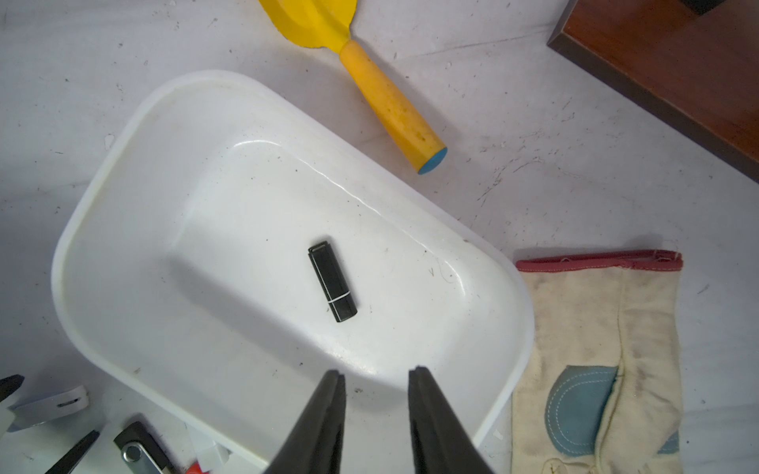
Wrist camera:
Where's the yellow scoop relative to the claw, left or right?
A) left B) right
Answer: A
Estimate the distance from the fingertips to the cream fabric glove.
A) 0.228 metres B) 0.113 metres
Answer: A
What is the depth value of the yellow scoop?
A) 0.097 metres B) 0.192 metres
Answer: B
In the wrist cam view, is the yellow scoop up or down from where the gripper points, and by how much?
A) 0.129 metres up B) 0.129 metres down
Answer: A
